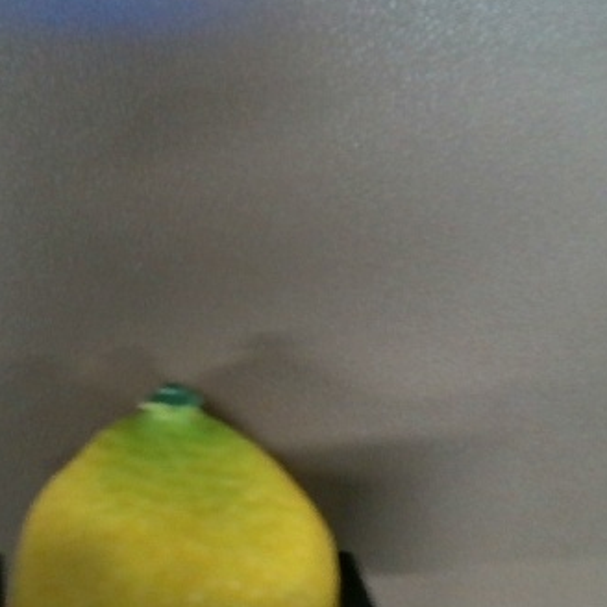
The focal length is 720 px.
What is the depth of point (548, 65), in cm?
11.7
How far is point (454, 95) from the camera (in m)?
0.119
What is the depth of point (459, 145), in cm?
12.2
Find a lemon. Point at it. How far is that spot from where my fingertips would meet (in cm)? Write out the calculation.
Where the fingertips would meet: at (161, 576), depth ≈ 16.4 cm
Lemon: at (176, 567), depth ≈ 11.8 cm
Forward = object depth − fingertip depth = 11.8 − 16.4 = -4.6 cm
Right of the fingertips ≈ 0.6 cm
Down from the fingertips ≈ -1.8 cm
Distance = √(forward² + right² + down²) = √((-4.6)² + 0.6² + (-1.8)²) = 5.0 cm
